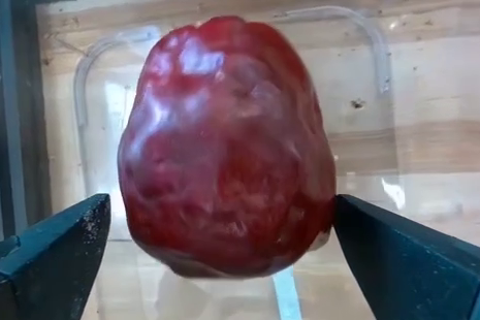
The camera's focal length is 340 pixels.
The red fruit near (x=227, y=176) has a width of 59 mm.
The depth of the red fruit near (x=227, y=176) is 83 mm.
